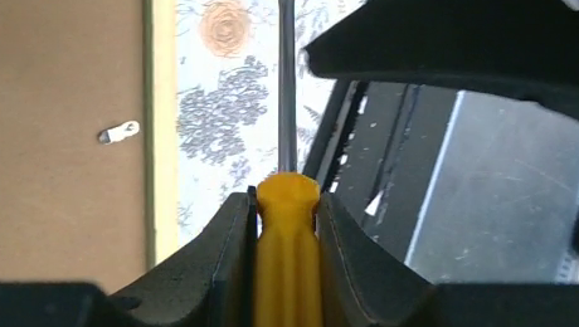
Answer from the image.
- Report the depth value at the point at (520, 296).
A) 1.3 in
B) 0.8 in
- A) 1.3 in
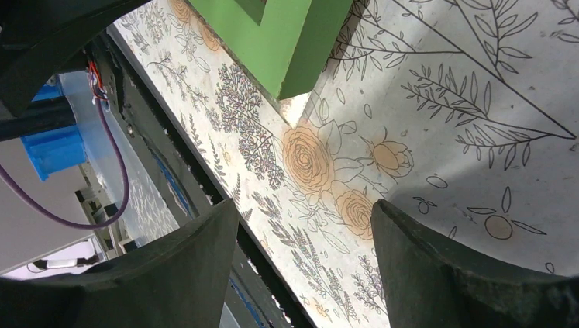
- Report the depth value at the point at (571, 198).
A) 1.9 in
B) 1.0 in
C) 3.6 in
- C) 3.6 in
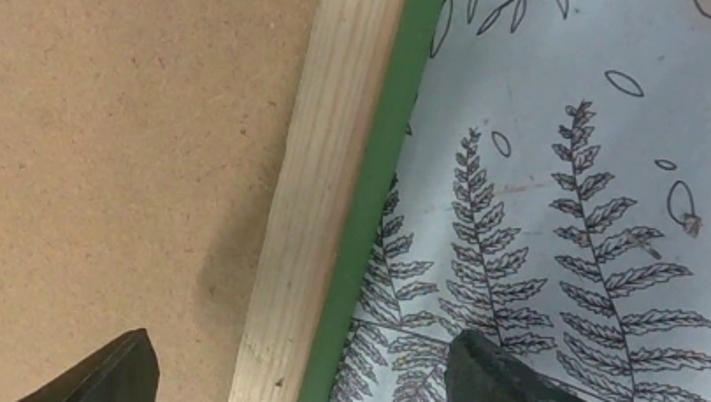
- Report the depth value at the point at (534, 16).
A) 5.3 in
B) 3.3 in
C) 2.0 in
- A) 5.3 in
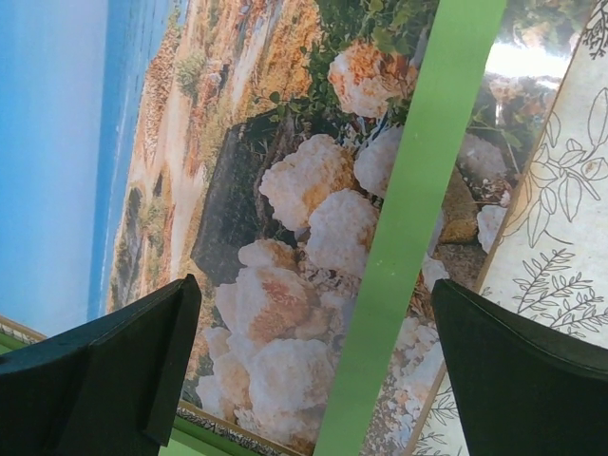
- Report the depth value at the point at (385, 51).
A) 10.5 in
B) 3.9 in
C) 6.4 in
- C) 6.4 in
